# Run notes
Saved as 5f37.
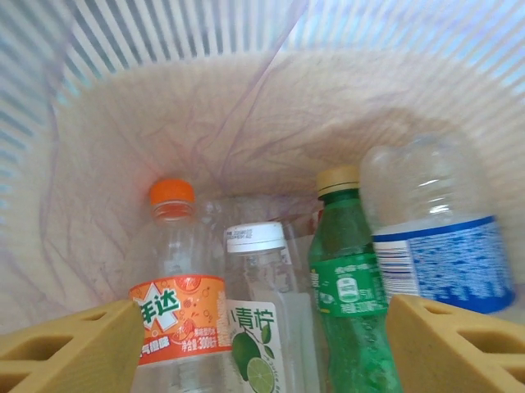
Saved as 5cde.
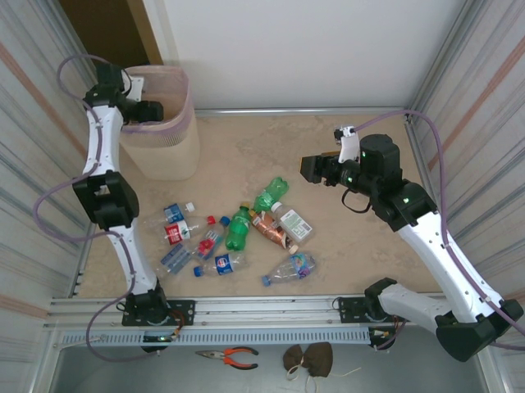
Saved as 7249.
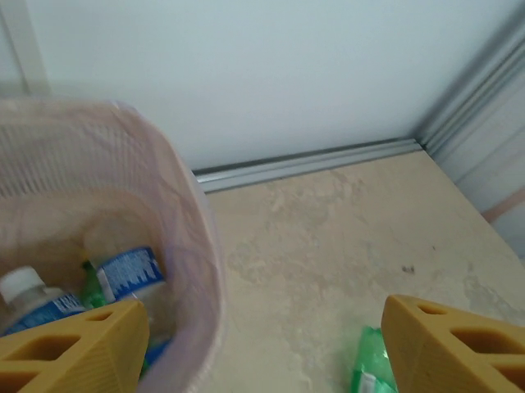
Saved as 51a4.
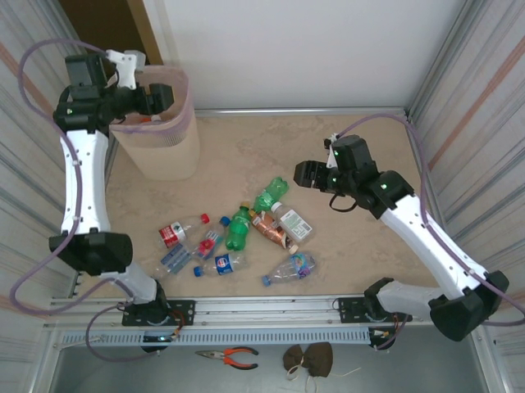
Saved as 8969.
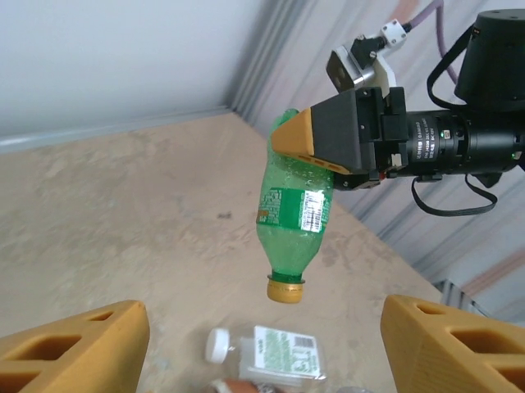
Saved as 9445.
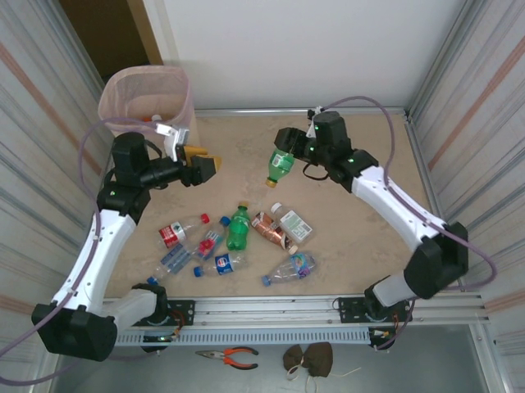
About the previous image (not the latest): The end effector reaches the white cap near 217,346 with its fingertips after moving 2 in to the left, 10 in down and 8 in forward.
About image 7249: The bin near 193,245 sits 5 in from the gripper's fingertips.
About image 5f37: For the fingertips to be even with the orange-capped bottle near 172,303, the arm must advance 2 in.
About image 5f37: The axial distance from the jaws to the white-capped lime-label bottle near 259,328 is 3 in.
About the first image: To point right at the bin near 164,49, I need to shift 1 in to the left and 3 in up.
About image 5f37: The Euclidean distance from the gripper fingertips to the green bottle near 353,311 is 4 in.
